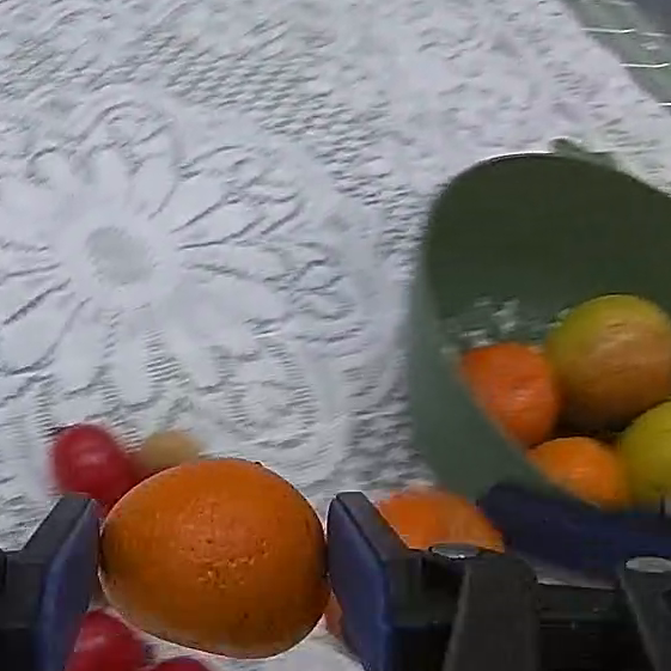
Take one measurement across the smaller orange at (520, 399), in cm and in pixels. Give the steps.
Real size ≈ 4.3 cm
Endpoints: (493, 344), (541, 441)
Size in the image = √((541 − 493)² + (441 − 344)²) = 108 px
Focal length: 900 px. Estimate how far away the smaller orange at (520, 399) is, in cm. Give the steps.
Depth = focal length × real size ÷ size in the image = 900 × 4.3 ÷ 108 = 35.8 cm
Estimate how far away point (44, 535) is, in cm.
12.4
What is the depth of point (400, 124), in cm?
51.4
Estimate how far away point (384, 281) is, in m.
0.421
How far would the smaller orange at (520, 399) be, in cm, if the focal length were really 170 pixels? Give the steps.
Depth = focal length × real size ÷ size in the image = 170 × 4.3 ÷ 108 = 6.8 cm
